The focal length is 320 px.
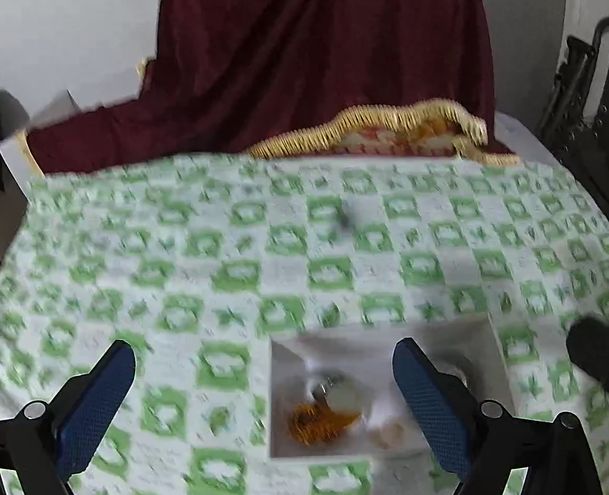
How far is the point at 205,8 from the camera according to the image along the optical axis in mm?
294

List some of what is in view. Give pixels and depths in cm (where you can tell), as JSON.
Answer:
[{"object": "green-checked tablecloth", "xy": [263, 252], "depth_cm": 33.9}, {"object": "gold-fringed cloth", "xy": [393, 132]}, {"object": "small pale bead", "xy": [389, 433], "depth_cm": 21.6}, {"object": "shallow white box", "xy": [368, 346], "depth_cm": 24.8}, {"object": "maroon cloth", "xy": [316, 52], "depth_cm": 34.7}]

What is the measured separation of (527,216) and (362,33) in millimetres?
329

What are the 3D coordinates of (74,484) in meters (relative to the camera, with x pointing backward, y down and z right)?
(-0.159, 0.201, -0.184)

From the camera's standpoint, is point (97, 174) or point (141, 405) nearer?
point (141, 405)

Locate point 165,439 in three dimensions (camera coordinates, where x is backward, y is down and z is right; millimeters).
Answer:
(-204, 153, -106)

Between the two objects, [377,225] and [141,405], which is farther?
[377,225]

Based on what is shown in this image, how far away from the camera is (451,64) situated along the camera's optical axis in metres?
0.350

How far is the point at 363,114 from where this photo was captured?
0.416 metres

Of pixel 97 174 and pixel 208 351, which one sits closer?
pixel 208 351

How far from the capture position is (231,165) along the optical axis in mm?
433

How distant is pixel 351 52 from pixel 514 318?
0.353 meters

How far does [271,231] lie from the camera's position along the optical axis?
360mm

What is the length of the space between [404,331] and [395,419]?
0.236 feet

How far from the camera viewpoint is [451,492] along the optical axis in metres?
0.175

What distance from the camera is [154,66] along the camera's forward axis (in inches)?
13.78

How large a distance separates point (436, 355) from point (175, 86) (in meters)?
0.409

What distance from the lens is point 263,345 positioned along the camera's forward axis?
268 mm
